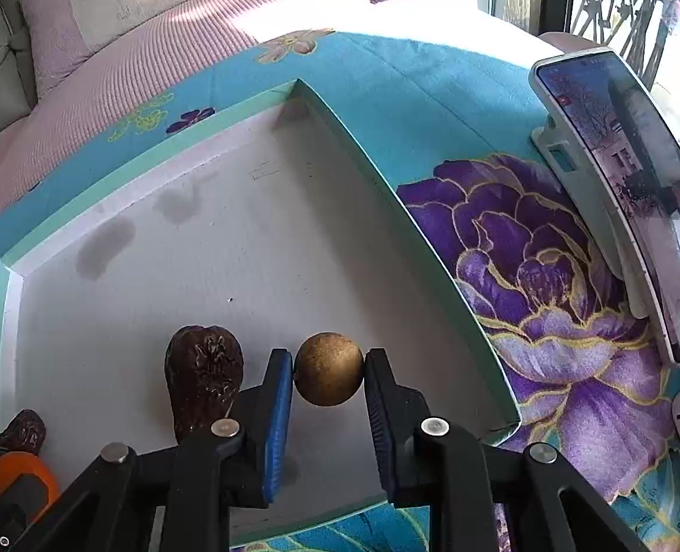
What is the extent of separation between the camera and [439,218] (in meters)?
0.174

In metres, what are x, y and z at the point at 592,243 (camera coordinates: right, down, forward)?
(0.128, -0.015, 0.149)

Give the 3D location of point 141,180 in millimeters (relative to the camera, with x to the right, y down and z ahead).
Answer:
(-140, -67, 222)

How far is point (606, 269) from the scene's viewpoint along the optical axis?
0.465ft

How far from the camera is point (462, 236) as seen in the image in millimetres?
167

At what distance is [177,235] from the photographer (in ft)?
0.675

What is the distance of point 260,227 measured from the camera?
19.5 centimetres

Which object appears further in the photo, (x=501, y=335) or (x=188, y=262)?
(x=188, y=262)

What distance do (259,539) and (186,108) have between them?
0.325 metres

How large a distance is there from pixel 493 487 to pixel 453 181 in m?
0.152

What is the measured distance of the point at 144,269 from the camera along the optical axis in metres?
0.199

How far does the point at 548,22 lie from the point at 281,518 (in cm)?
107.3

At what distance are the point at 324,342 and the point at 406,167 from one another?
4.61 inches

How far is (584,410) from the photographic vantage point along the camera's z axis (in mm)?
119

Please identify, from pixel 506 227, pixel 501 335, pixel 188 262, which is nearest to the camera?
pixel 501 335

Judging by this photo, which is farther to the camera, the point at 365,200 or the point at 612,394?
the point at 365,200

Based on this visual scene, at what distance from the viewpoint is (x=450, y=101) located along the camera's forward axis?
21.4 cm
